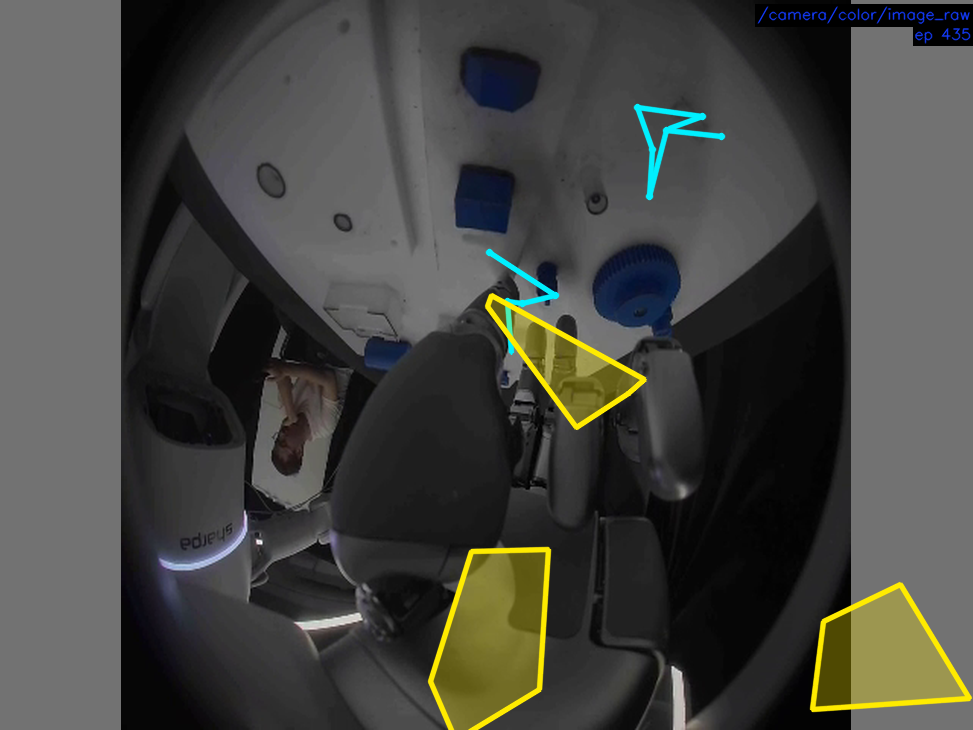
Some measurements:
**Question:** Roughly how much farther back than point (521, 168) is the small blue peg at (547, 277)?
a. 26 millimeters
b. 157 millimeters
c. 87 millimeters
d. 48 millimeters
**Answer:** d

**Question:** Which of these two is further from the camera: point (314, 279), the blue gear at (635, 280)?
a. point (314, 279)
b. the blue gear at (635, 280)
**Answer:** a

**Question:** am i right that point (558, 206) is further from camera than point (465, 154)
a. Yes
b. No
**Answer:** a

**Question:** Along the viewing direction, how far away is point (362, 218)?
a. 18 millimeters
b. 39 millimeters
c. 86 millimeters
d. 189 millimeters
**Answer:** c

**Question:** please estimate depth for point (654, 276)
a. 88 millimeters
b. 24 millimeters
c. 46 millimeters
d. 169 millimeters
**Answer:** a

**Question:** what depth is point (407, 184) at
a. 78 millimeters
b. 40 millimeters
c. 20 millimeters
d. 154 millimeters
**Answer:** a

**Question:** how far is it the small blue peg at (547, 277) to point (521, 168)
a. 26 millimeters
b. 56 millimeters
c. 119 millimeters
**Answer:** b

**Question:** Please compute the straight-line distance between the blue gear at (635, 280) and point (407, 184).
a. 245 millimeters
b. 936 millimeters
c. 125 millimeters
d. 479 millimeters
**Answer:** c

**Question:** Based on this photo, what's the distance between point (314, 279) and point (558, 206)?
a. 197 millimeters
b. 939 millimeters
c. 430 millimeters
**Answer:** a

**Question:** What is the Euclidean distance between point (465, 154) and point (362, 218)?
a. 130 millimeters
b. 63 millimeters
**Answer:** b

